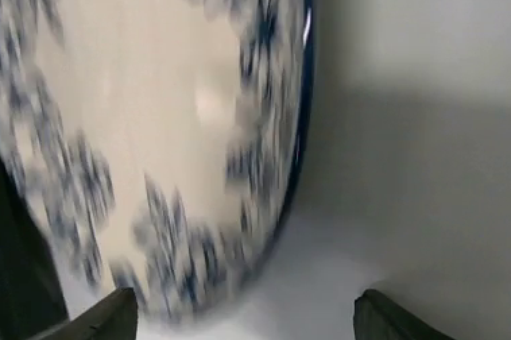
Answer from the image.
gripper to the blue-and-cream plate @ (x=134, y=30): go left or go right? Left.
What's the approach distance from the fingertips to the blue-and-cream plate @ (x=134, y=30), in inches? Roughly 3.3 inches.
